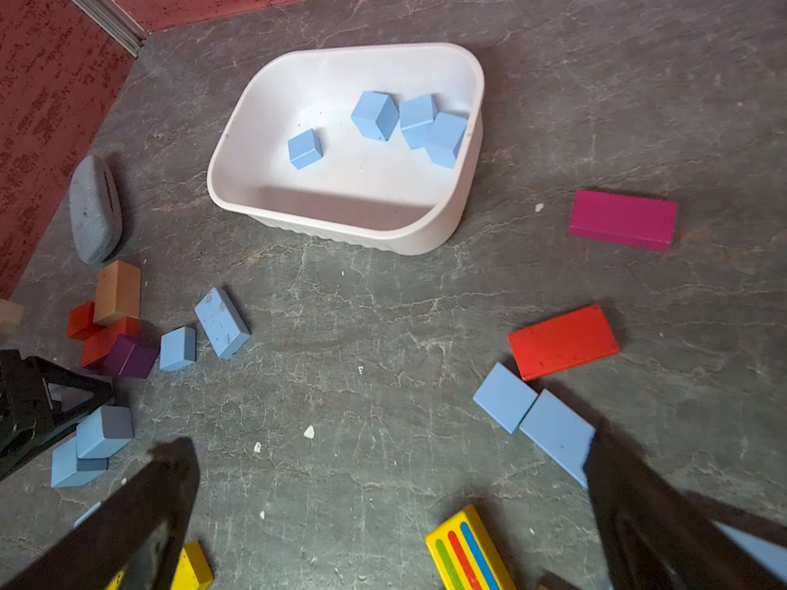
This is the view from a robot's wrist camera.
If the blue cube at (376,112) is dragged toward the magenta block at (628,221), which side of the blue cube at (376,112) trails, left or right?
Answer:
left
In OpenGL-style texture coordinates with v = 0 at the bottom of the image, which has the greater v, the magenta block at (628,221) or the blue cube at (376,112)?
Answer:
the blue cube
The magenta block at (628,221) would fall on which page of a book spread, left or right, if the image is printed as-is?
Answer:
right
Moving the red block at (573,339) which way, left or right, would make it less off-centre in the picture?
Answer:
left
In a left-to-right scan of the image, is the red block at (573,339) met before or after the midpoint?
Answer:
after
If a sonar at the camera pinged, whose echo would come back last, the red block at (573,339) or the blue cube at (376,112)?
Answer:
the blue cube
